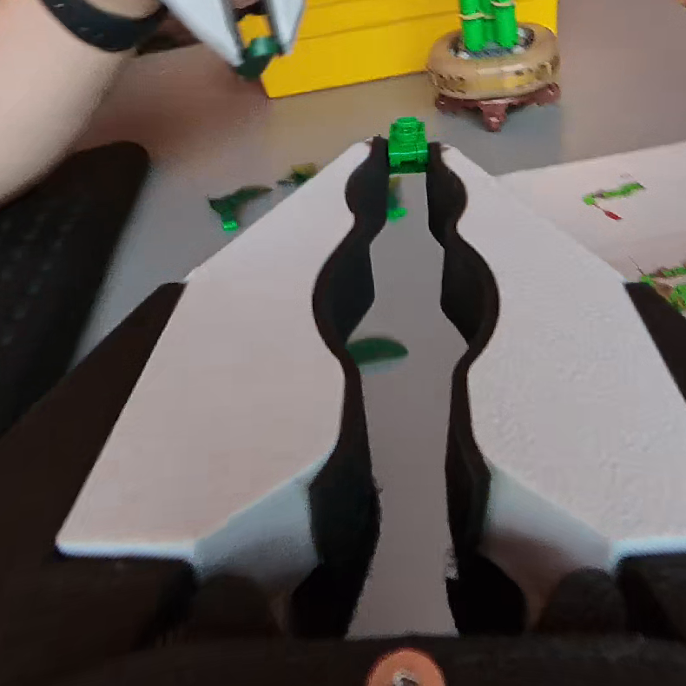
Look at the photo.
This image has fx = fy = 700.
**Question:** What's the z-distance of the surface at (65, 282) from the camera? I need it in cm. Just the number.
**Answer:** 41.5

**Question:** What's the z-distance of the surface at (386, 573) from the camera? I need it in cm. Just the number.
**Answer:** 26.4

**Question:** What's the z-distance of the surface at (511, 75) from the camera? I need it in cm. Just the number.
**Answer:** 44.7

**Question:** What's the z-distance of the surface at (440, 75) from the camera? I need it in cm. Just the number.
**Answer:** 46.8

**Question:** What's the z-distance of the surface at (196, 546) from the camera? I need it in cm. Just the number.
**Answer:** 7.0

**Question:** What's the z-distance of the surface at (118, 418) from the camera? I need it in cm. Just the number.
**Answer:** 8.2

